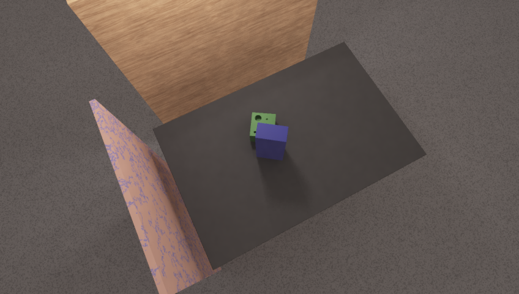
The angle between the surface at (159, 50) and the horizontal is 90 degrees.
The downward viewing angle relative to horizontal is 71 degrees.
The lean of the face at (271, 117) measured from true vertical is 89 degrees.
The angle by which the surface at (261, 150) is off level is 90 degrees.
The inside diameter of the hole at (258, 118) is 1.1 inches.
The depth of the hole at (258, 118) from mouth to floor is 0.8 inches.
